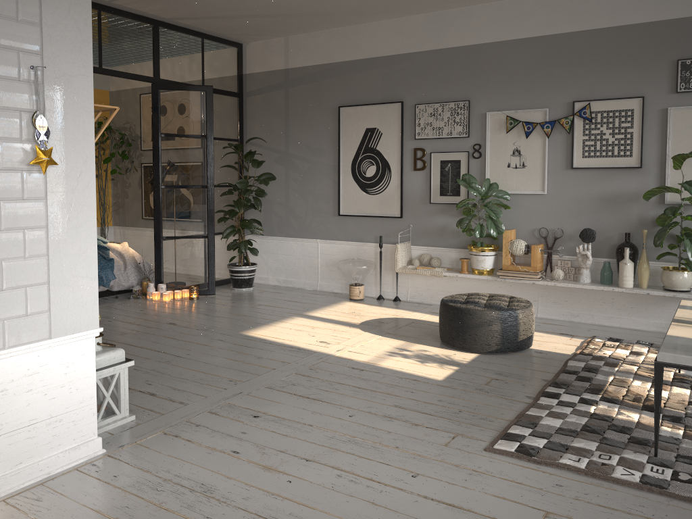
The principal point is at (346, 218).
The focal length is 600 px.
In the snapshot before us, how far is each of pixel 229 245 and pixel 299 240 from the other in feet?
2.72

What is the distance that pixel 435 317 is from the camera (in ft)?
18.4

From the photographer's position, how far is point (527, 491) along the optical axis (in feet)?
8.08

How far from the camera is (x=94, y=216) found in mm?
2716

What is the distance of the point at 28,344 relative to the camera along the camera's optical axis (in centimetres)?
248

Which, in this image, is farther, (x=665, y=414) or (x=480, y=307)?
(x=480, y=307)

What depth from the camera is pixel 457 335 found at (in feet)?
14.7

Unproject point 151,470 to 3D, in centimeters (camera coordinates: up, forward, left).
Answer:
(-111, 263, 86)

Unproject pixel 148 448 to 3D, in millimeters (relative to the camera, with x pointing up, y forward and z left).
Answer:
(-1097, 2855, 944)

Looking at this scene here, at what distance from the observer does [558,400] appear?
11.3ft

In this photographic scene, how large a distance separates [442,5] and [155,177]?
347 centimetres

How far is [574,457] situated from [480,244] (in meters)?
3.08

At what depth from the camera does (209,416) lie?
3238 millimetres

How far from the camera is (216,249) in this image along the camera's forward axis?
23.8 feet

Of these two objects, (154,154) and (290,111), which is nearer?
(154,154)

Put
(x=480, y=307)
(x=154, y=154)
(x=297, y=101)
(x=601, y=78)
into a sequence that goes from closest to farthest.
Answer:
(x=480, y=307) → (x=601, y=78) → (x=154, y=154) → (x=297, y=101)

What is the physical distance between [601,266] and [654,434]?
2.82 metres

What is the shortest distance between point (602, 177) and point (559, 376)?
2194 mm

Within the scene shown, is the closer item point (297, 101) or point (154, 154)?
point (154, 154)

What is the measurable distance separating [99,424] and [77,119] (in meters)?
1.54

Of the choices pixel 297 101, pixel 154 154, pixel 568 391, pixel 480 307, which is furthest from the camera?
pixel 297 101

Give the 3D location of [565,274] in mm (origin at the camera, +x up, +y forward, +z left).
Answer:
(-504, 5436, -1994)

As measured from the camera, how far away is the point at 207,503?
2.37 metres
